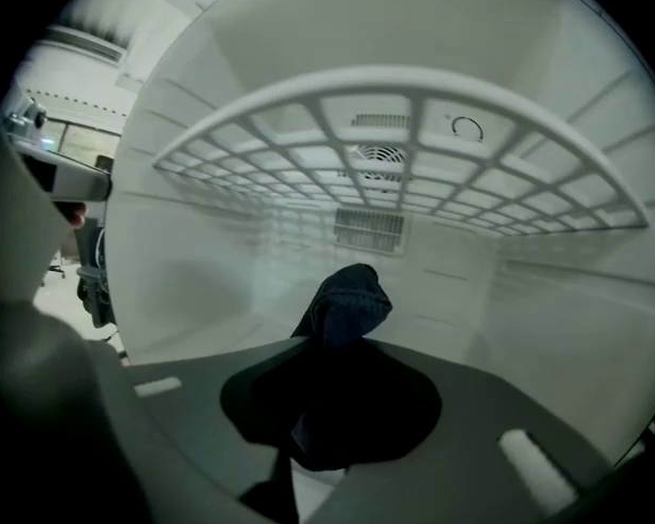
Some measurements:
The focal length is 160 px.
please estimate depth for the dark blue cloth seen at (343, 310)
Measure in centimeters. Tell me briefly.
The dark blue cloth seen at (343, 310) has a depth from the camera of 9.6 cm.
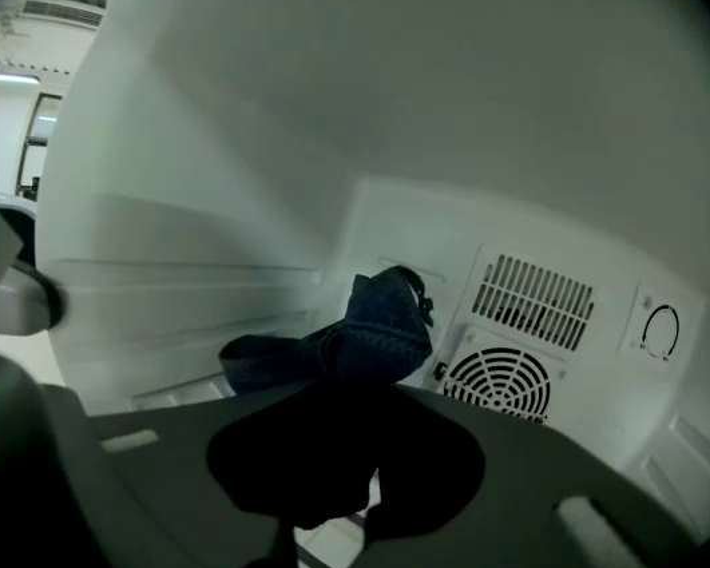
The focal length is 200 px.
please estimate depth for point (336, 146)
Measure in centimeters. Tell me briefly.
Point (336, 146) has a depth from the camera of 12.4 cm.
